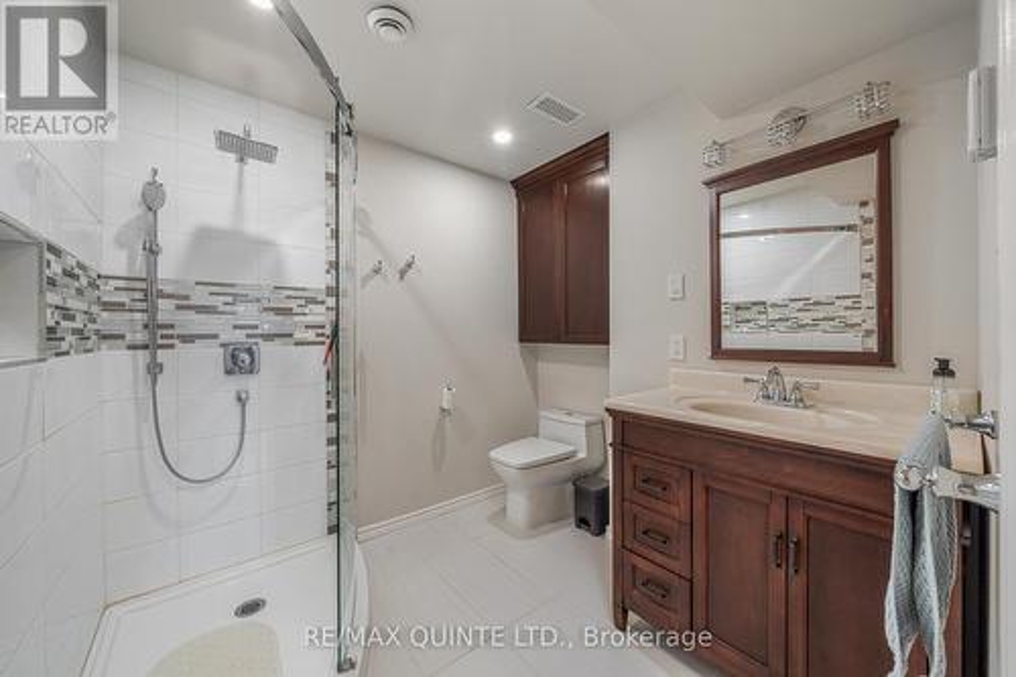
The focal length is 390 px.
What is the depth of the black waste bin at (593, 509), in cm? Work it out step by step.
Edge pixels: (593, 474), (593, 535)
Real span ≈ 35.0 cm
Span in pixels = 535 - 474 = 61 px
Depth = focal length × real span / span in pixels = 390 × 35.0 / 61 = 223.8 cm
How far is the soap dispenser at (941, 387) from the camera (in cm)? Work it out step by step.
Edge pixels: (946, 357), (942, 416)
Real span ≈ 17.9 cm
Span in pixels = √((946 - 942)² + (416 - 357)²) = 59 px
Depth = focal length × real span / span in pixels = 390 × 17.9 / 59 = 118.3 cm
